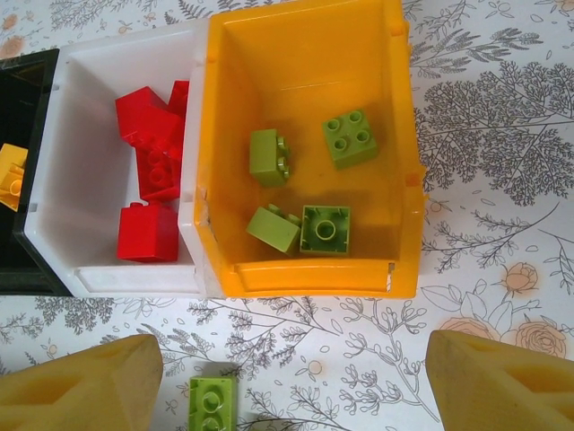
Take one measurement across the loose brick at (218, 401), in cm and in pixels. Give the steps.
Actual size ~ 3.3 cm
Endpoints: (189, 401), (237, 401)
Size in pixels = 237 - 189 = 48 px
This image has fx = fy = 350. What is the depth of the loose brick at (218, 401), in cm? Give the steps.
Distance from the camera = focal length * actual size / size in pixels = 350 * 3.3 / 48 = 24.1 cm
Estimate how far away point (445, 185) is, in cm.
24.3
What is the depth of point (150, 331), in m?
0.271
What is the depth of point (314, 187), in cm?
26.3
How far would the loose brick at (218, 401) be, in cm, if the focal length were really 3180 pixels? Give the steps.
Distance from the camera = focal length * actual size / size in pixels = 3180 * 3.3 / 48 = 218.6 cm
